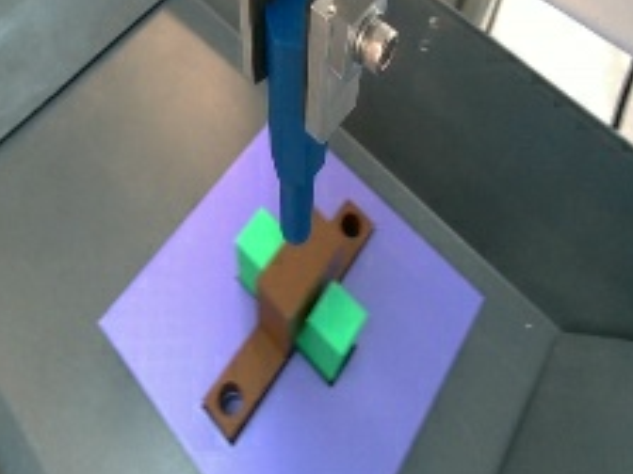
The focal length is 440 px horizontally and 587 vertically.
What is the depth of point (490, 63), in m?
0.374
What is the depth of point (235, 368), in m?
0.338
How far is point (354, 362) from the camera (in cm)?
35.1
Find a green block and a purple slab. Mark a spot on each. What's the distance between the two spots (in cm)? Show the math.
Green block: pixel (329, 337), depth ≈ 30.3 cm
Purple slab: pixel (317, 458), depth ≈ 32.3 cm
Difference in the image plane ≈ 7.3 cm
Depth difference = 32.3 - 30.3 = 2.0 cm
Straight-line distance = sqrt(difference in the image plane^2 + depth difference^2) = sqrt(7.3^2 + 2.0^2) = 7.6 cm
